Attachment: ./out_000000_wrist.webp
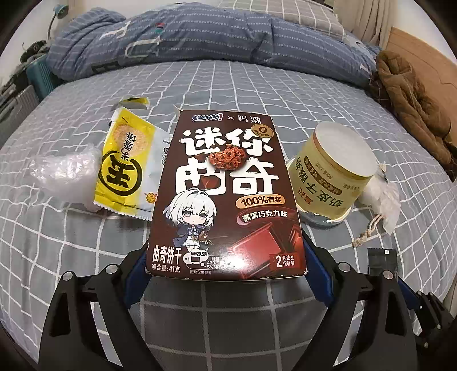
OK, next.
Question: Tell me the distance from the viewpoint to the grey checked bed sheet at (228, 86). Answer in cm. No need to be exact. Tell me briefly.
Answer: The camera is 34 cm from the grey checked bed sheet at (228, 86).

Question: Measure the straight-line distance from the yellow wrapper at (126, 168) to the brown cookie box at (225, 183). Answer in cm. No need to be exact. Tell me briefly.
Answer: It's about 9 cm.

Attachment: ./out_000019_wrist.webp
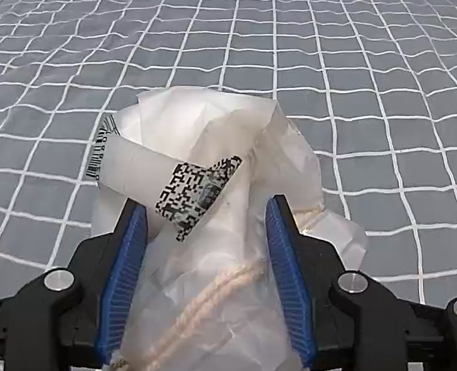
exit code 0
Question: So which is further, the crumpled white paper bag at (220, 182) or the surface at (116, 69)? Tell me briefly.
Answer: Looks like the surface at (116, 69).

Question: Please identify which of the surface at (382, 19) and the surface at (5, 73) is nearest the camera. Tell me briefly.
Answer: Pretty sure it's the surface at (5, 73).

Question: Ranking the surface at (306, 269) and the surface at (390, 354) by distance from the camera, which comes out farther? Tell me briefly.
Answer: Farther: the surface at (306, 269)

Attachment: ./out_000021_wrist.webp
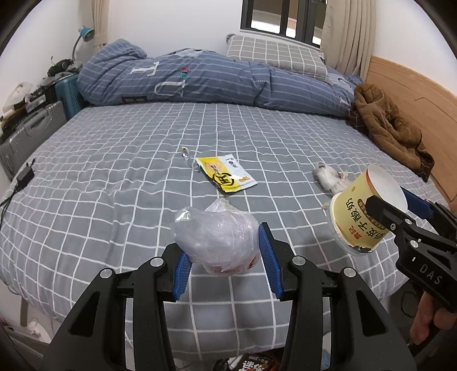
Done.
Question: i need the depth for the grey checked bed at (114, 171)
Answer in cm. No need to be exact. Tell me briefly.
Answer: It's roughly 33 cm from the lens.

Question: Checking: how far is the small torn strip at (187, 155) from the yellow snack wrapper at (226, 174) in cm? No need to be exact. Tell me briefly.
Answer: Roughly 11 cm in a straight line.

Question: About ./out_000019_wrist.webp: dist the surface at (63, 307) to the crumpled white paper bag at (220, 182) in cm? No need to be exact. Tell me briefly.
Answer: Best guess: 5 cm.

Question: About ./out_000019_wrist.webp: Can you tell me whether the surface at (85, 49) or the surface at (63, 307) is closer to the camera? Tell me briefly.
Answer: The surface at (63, 307) is the nearer one.

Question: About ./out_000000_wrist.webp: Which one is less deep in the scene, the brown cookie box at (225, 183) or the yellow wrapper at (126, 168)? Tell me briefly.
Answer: Looks like the brown cookie box.

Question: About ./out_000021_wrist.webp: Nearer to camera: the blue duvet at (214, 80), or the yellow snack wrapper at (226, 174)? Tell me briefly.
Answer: The yellow snack wrapper, it seems.

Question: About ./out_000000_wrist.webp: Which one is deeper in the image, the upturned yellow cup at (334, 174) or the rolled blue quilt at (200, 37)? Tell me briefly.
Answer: The farther one is the rolled blue quilt.

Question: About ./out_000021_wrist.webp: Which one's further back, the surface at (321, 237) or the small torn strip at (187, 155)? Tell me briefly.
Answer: The more distant is the small torn strip at (187, 155).

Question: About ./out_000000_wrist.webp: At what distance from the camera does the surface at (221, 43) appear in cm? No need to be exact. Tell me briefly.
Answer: Maybe 44 cm.

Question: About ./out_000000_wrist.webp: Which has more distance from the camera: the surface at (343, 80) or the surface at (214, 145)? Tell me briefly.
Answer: The surface at (343, 80) is deeper.

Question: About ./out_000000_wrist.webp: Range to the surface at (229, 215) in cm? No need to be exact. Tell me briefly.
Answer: 10 cm, roughly.

